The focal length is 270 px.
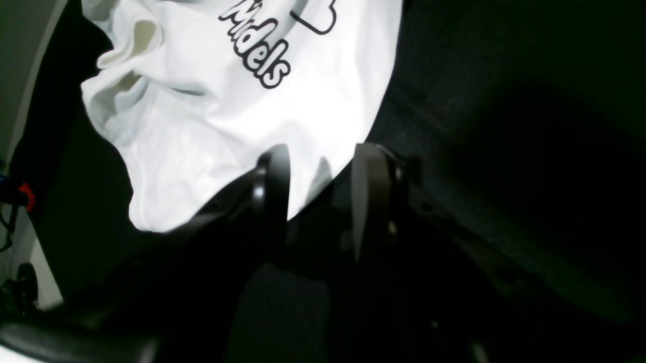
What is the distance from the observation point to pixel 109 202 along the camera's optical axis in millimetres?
338

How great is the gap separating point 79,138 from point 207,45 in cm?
29.9

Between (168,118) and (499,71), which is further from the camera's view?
(168,118)

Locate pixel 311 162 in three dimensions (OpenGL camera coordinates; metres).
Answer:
(-0.011, 0.015, -0.185)

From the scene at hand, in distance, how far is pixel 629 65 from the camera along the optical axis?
0.373 ft

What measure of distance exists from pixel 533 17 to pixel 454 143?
0.07 meters

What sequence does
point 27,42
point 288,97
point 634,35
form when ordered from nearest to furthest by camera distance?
point 634,35 < point 288,97 < point 27,42

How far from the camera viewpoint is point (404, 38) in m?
0.16

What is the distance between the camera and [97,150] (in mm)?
352

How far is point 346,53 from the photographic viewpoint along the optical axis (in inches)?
6.90

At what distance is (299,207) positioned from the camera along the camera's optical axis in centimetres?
19.1

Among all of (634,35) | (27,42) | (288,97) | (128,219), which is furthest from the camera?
(27,42)

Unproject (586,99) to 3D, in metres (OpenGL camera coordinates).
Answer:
(0.115, 0.038, -0.121)

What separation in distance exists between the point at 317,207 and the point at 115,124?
23.5 cm

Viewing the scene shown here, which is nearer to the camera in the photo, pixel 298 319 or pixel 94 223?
pixel 298 319

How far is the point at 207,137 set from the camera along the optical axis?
230 millimetres

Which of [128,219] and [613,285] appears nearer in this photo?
[613,285]

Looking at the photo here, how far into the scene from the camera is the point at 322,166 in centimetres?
18.2

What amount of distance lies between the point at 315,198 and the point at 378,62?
95 millimetres

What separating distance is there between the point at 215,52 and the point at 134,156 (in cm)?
14.8

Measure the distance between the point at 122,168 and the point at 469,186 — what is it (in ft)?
1.19

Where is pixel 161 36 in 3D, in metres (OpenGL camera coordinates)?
(-0.160, 0.142, -0.260)

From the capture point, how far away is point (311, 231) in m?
0.19
